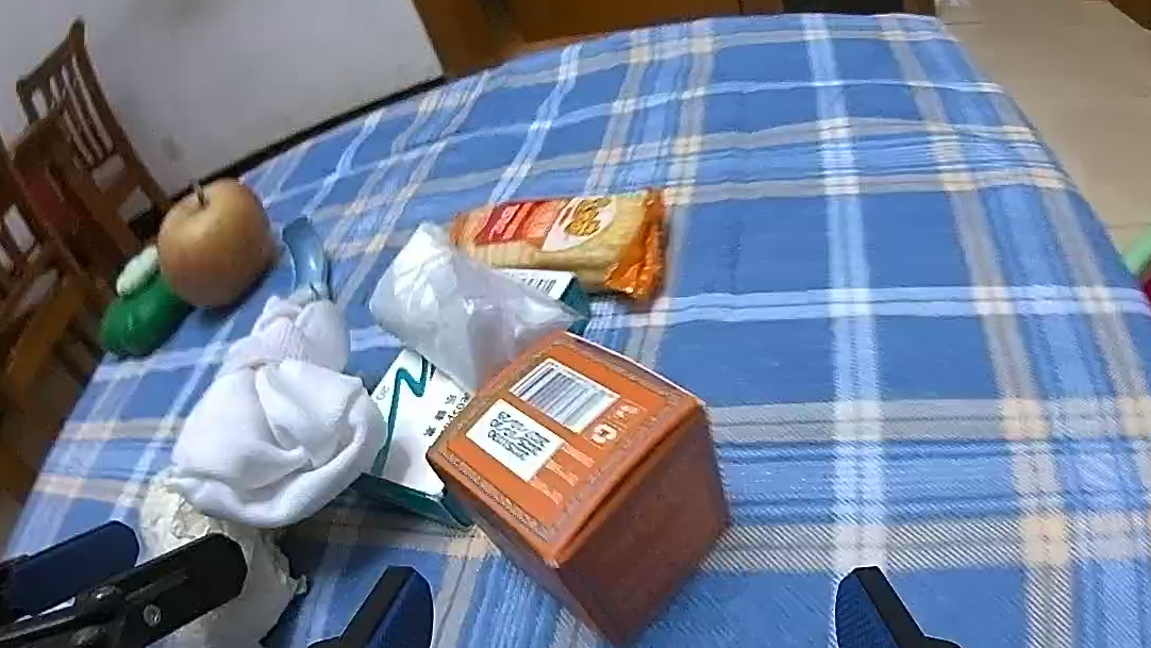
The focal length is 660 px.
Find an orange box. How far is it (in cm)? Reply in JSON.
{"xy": [586, 468], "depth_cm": 12.2}
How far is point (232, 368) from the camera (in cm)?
15.7
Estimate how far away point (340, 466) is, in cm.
15.6
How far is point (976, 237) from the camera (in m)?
0.205
